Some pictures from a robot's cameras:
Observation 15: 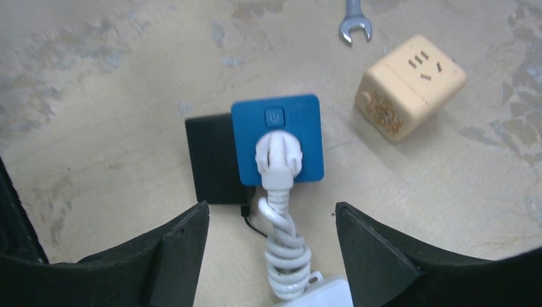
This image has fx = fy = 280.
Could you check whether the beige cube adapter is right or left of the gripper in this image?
right

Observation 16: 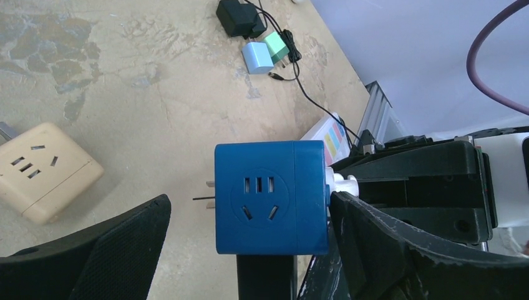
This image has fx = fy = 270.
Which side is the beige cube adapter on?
left

